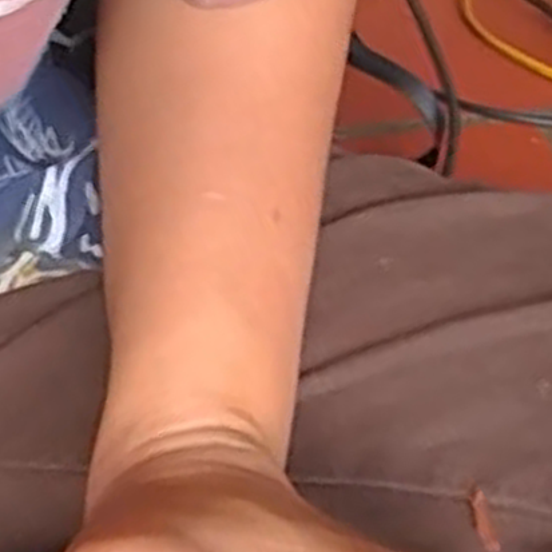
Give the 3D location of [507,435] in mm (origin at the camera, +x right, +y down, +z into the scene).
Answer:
(59, 41, 270)

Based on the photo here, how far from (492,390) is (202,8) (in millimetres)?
128

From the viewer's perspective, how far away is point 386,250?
0.30 m

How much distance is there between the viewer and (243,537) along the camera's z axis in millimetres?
197

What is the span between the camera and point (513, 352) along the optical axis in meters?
0.28

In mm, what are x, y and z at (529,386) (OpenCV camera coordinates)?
(67, 29, 274)

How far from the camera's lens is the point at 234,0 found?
0.911ft

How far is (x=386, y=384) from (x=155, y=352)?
0.07 metres

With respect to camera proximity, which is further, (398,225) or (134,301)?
(398,225)

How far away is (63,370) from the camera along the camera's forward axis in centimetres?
30.3

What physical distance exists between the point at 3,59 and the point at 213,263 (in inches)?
2.66

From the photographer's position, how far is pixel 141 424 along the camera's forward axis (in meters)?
0.24

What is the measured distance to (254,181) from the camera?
26.6 cm

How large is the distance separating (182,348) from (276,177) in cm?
5.3

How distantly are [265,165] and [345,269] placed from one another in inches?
1.88

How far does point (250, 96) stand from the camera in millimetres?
272

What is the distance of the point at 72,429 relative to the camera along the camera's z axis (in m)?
0.30

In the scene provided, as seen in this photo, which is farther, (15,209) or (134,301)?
(15,209)

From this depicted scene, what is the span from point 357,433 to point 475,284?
54mm

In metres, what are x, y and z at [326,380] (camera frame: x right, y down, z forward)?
(0.014, 0.027, 0.282)
